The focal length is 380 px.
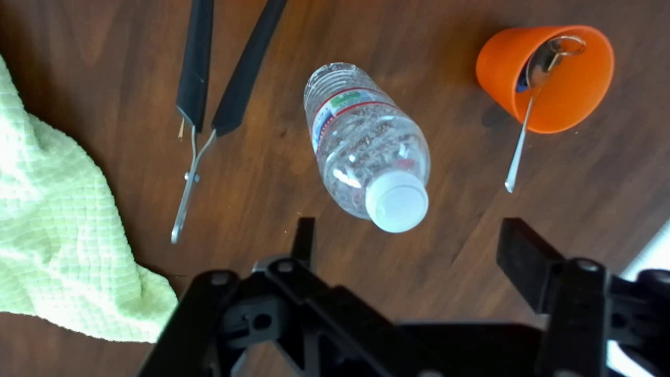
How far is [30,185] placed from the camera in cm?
30.6

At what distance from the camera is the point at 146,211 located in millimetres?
373

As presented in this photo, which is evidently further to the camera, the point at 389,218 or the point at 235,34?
the point at 235,34

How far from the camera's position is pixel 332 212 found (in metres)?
0.401

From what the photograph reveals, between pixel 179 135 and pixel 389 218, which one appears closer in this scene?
pixel 389 218

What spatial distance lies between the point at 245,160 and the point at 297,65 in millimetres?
100

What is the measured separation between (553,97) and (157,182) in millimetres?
353

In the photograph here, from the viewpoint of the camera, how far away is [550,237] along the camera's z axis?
0.462 meters

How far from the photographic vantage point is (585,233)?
0.468 metres

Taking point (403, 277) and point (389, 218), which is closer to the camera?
point (389, 218)

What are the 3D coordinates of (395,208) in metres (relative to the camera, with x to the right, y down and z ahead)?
(0.027, 0.008, 0.176)

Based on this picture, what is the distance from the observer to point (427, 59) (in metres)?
0.339

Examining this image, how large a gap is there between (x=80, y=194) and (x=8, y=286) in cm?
13.2

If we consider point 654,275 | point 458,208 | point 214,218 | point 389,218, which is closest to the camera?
point 654,275

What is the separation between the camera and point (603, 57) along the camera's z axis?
27.4 centimetres

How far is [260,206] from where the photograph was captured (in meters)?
0.386

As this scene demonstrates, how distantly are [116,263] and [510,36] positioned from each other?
405mm

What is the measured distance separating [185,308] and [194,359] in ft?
0.064

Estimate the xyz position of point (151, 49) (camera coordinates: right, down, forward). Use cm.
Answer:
(-14.7, -11.2, 30.4)

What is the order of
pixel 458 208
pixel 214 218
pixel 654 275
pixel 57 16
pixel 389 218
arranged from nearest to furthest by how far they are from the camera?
pixel 654 275, pixel 389 218, pixel 57 16, pixel 214 218, pixel 458 208

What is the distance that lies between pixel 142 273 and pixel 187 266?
4.4 cm

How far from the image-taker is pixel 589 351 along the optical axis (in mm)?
76

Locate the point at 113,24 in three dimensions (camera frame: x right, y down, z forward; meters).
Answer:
(-0.170, -0.126, 0.292)
